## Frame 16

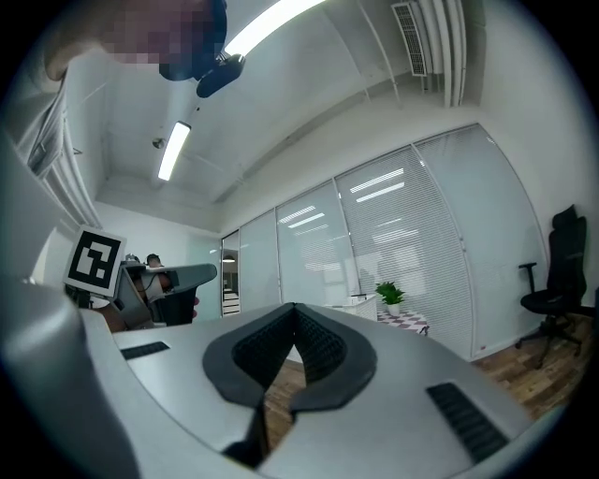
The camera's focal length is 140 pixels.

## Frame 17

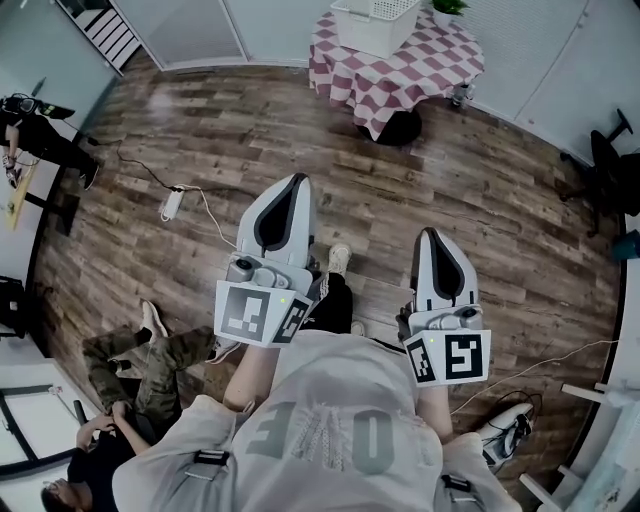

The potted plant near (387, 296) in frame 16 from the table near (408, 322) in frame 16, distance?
0.29 meters

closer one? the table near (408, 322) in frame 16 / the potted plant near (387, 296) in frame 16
The table

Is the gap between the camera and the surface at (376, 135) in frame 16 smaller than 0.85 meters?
No

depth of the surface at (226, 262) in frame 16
3.39 meters

